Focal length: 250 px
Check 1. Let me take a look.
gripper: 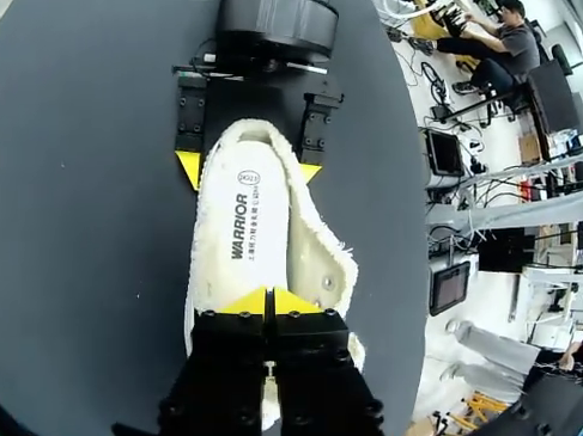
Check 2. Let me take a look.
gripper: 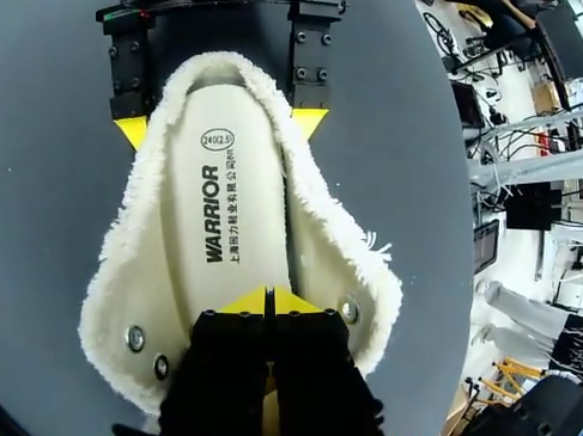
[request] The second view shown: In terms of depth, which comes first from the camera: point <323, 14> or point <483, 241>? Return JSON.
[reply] {"estimate": "point <323, 14>"}
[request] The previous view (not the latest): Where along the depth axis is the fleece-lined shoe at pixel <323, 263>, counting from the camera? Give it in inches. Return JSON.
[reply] {"estimate_in": 6.1}
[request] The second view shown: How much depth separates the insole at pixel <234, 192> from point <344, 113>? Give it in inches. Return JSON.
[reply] {"estimate_in": 1.8}
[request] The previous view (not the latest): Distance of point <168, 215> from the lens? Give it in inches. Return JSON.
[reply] {"estimate_in": 7.8}
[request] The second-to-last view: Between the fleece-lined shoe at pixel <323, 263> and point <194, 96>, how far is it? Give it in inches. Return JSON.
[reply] {"estimate_in": 5.9}
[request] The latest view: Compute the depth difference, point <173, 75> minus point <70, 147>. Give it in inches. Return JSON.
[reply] {"estimate_in": -0.9}
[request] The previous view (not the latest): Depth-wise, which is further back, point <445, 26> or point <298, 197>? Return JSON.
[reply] {"estimate": "point <445, 26>"}
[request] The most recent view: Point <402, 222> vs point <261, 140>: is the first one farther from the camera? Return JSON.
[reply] {"estimate": true}
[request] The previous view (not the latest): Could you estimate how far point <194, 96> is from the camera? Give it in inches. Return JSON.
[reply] {"estimate_in": 6.5}
